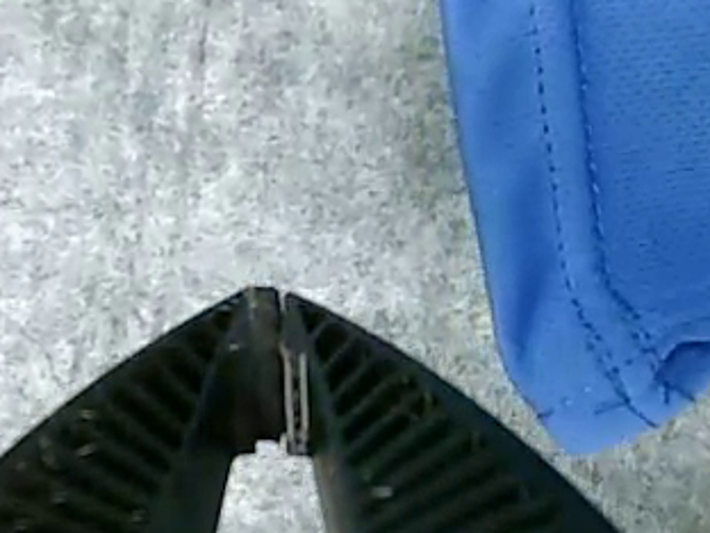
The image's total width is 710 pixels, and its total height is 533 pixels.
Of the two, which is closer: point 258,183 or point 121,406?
point 121,406

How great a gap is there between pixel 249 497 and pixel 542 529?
94mm

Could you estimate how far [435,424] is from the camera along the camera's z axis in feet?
0.34

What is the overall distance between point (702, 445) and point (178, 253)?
88mm

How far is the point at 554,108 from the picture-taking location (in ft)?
0.47

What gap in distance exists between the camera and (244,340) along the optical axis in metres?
0.12

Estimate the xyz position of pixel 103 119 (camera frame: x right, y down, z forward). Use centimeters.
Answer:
(-3.8, -2.2, 15.5)

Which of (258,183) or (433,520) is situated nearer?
(433,520)

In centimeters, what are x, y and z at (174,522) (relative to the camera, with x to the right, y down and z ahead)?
(-1.7, 2.3, 9.7)

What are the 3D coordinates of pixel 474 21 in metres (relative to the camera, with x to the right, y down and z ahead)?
(0.017, -0.034, 0.141)

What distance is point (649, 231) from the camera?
153 millimetres

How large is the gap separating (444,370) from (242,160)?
46mm

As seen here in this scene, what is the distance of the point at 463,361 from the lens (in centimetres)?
16.7

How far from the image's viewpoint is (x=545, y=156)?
0.15 meters

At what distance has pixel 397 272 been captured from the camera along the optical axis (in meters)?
0.16

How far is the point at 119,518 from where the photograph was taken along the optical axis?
0.09 m

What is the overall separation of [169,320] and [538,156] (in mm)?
65

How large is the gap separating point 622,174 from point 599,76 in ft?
0.05

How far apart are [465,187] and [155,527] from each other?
3.17 inches

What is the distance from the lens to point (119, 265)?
16.5 cm

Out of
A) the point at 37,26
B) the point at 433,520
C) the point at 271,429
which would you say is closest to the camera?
the point at 433,520

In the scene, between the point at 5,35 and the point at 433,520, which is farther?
the point at 5,35

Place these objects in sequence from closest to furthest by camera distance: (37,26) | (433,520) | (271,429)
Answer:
(433,520) < (271,429) < (37,26)
